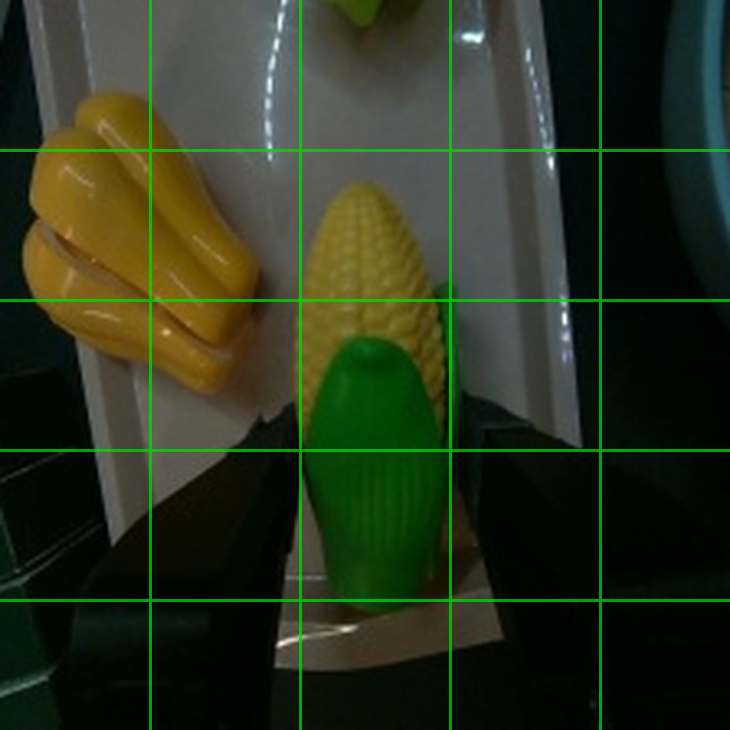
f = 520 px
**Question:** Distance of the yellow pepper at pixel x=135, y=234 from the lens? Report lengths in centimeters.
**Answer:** 13.1 centimetres from the camera.

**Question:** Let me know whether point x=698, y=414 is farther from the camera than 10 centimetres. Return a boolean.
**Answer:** True

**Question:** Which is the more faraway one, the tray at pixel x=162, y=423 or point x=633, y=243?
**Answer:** The tray at pixel x=162, y=423, it's more distant.

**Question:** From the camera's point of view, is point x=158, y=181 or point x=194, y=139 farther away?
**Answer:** Point x=194, y=139 is further away.

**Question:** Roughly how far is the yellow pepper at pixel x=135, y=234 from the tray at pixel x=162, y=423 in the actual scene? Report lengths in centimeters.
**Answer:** They're about 6.4 centimetres apart.

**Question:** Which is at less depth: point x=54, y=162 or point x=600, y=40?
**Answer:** Point x=54, y=162 is closer to the camera.

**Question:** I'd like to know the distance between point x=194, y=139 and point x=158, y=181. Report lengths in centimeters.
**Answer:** Just about 3.9 centimetres.

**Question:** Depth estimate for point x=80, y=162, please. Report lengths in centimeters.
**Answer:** It's about 12.5 centimetres away.

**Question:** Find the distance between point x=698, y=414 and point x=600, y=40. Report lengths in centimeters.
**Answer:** I get 8.6 centimetres.

